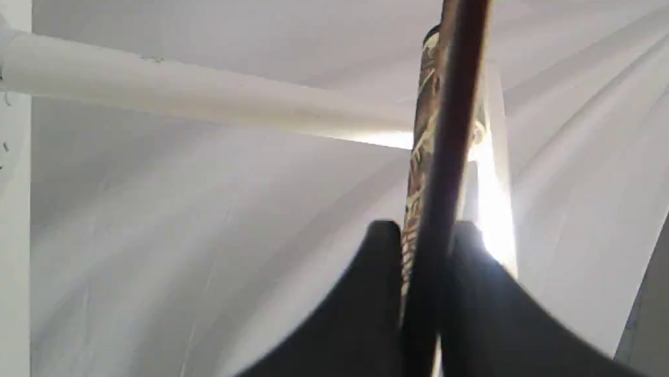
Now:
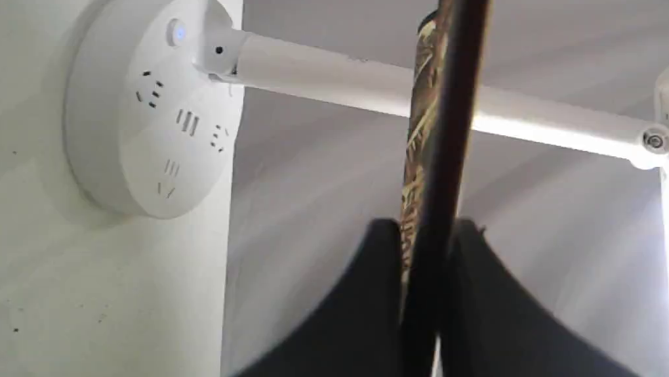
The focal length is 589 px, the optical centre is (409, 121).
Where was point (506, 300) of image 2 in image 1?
on the gripper
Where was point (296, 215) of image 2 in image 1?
[146, 235]
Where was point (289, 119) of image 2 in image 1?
[132, 131]
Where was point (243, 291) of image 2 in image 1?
[88, 324]
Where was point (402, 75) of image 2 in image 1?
[203, 76]
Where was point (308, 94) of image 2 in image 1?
[94, 100]
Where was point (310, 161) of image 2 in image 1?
[159, 175]
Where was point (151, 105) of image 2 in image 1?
out of view
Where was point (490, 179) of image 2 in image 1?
[355, 183]
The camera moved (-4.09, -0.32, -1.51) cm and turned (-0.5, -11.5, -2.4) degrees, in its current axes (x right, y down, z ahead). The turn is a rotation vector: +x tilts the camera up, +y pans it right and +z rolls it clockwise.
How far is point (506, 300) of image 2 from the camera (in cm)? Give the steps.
In image 1: it moves with the camera, so can't triangulate
Estimated depth ≈ 8.4 cm
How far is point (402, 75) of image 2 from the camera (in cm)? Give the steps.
In image 1: (203, 76)
Lens distortion: small
With the camera's turn undone = (203, 76) rotated by (0.5, 11.5, 2.4) degrees = (330, 67)
Shift in x = 330 - 402 = -72 px
Pixels from centre = 330 - 409 = -79 px
Depth = (focal length × move right - pixels from centre × move ahead) / shift = (589 × (-4.09) - (-79) × (-1.51)) / (-72) = (-2409.01 - 119.29) / (-72) = -2528.3 / (-72) = 35.1 cm
